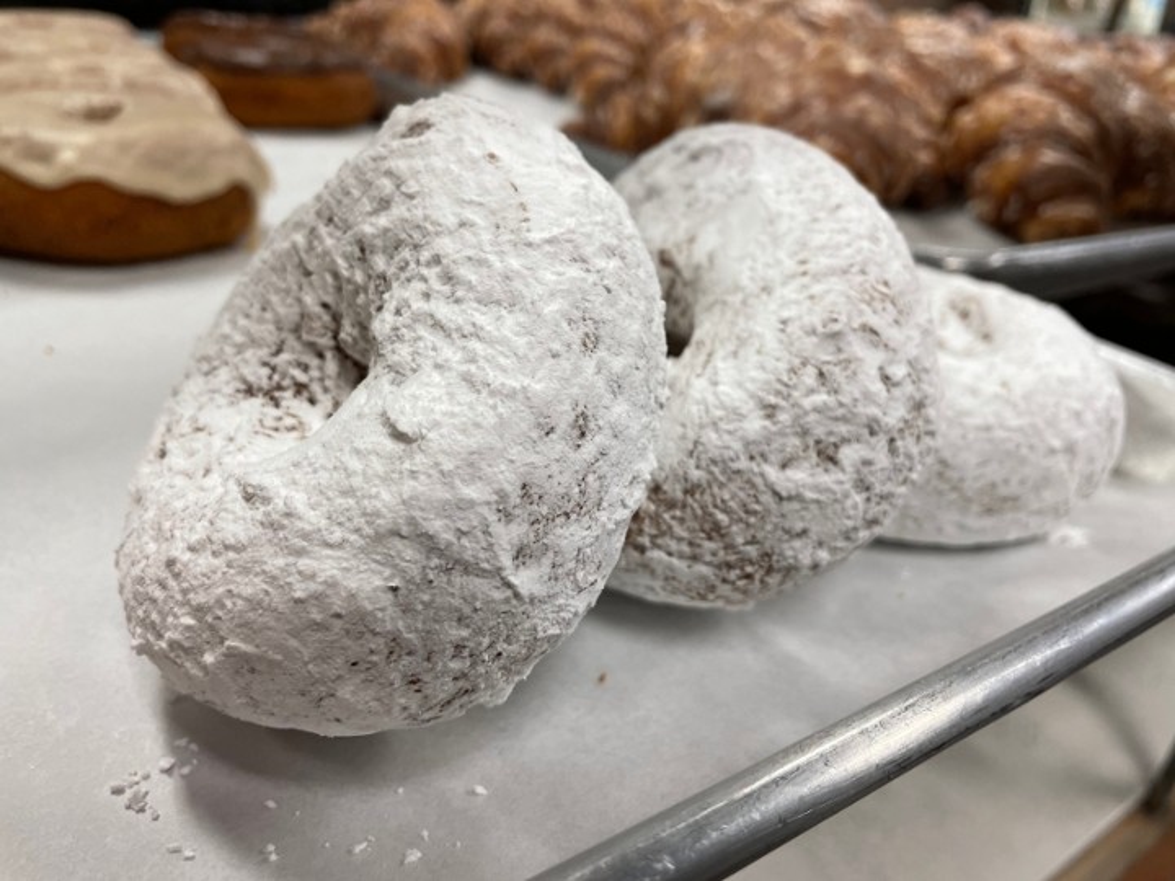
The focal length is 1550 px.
3D distance between the point at (676, 240) and the cake donut located at (402, 434): 8.0 centimetres
the point at (549, 717)/the cake donut located at (402, 434) farther from lens: the point at (549, 717)
depth to the point at (443, 160): 21.1 centimetres
the point at (676, 240) vs the point at (61, 757) closest: the point at (61, 757)
Euclidean distance the point at (61, 757) to the point at (549, 717): 6.9 centimetres
